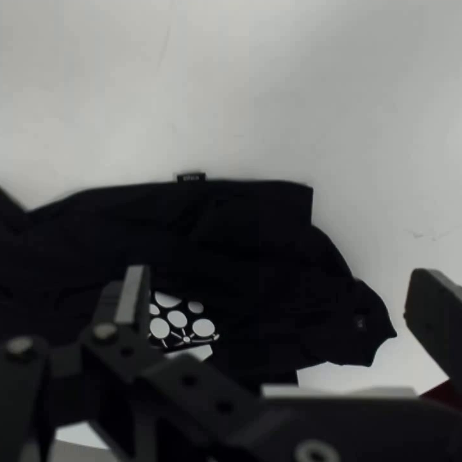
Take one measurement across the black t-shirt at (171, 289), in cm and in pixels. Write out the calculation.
True size ≈ 15.7 cm
Edge pixels: (171, 348), (172, 183)
Apparent size = √((172 - 171)² + (348 - 183)²) = 165 px
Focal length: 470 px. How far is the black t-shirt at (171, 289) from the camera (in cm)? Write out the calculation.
Distance from the camera = focal length × true size / apparent size = 470 × 15.7 / 165 = 44.7 cm
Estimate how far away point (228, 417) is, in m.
0.083
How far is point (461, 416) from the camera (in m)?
0.081
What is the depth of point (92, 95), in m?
0.412
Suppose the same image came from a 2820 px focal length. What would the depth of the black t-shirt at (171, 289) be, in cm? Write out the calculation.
Distance from the camera = focal length × true size / apparent size = 2820 × 15.7 / 165 = 268.3 cm
